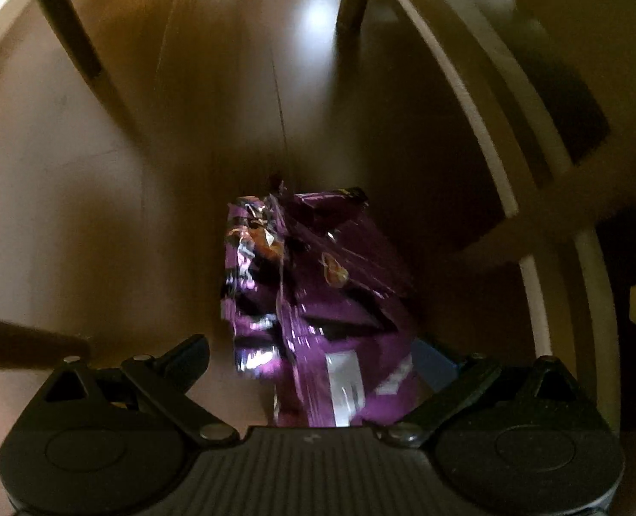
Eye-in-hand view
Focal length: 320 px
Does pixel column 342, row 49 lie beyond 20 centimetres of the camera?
Yes
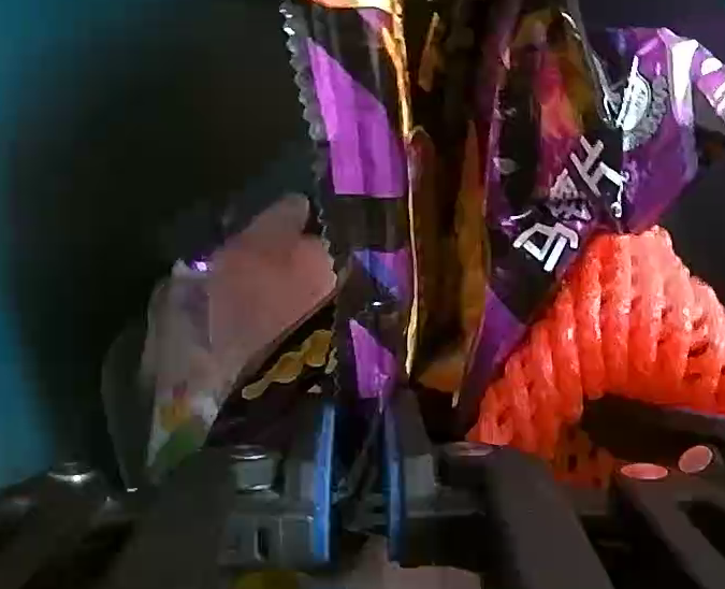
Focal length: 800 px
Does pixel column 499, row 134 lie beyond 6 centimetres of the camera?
Yes
